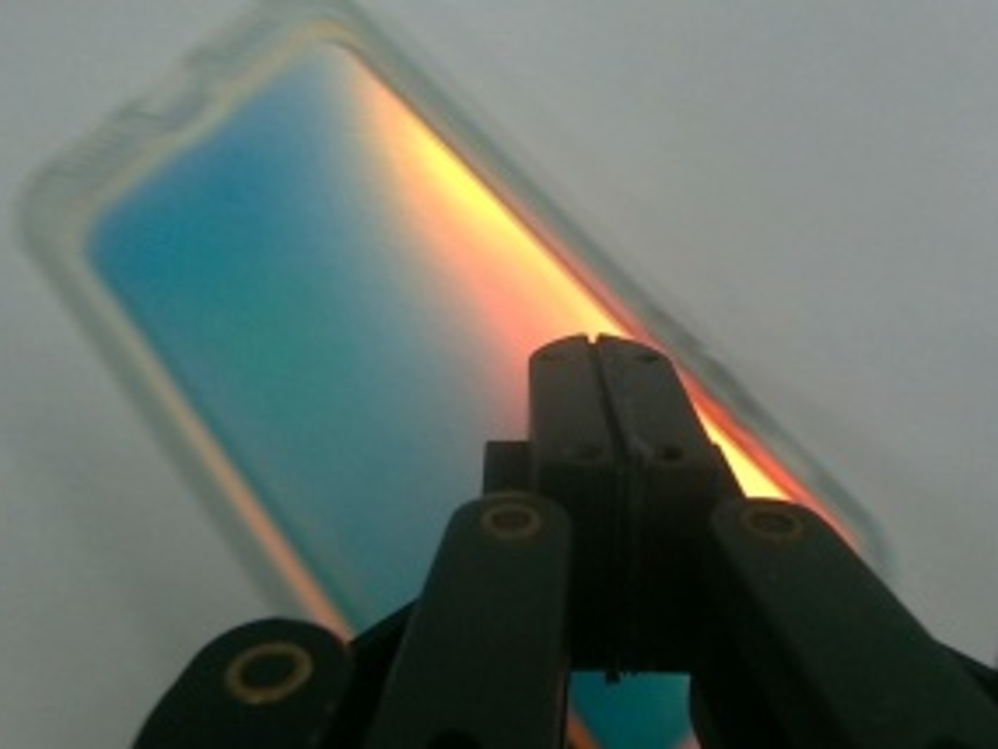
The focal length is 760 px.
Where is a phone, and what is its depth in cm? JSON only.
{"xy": [316, 267], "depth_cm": 13.5}
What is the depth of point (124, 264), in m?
0.140
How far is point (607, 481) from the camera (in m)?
0.076
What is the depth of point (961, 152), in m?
0.130
